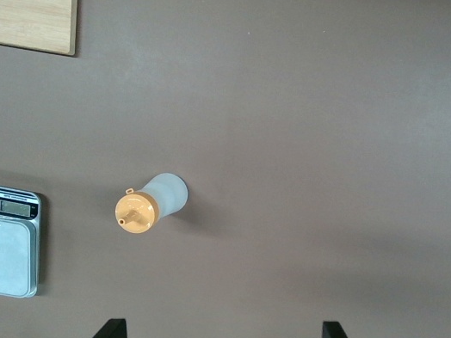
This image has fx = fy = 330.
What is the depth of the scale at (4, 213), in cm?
60.2
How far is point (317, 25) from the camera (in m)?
0.520
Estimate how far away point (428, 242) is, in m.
0.588
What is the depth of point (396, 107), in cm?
54.2
